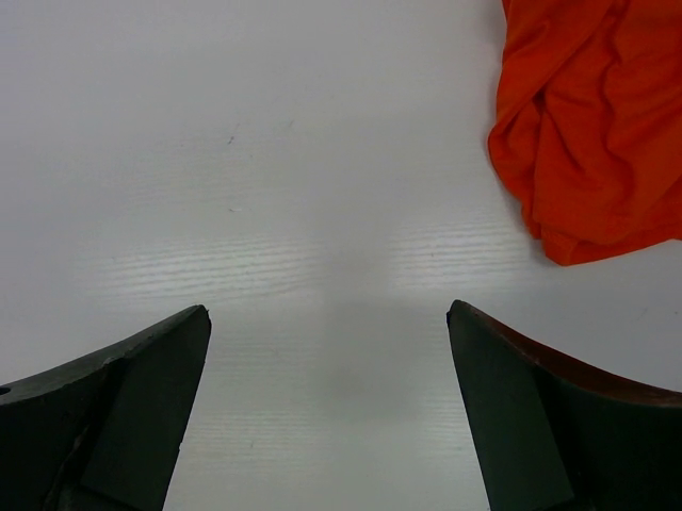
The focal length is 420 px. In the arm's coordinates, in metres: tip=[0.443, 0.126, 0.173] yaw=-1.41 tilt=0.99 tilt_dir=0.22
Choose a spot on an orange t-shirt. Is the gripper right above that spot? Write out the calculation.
Orange t-shirt: pixel (586, 138)
Going straight down, the gripper lands at: (354, 309)
Error right in the image ≈ 0.148 m
Error up in the image ≈ 0.104 m
Image right, in the arm's axes = (cos(yaw), sin(yaw)) = (cos(-1.41), sin(-1.41)) = (0.160, -0.987)
Image up, in the arm's axes = (-sin(yaw), cos(yaw)) = (0.987, 0.160)
Move = error right × image right + error up × image up = 0.148 × (0.160, -0.987) + 0.104 × (0.987, 0.160) = (0.126, -0.129) m
Target = tip + move = (0.443, 0.126) + (0.126, -0.129) = (0.569, -0.003) m
Distance to move = √(0.126² + (-0.129)²) = 0.180 m
Lined up (within 0.02 m)? 0.180 ≥ 0.02, so no
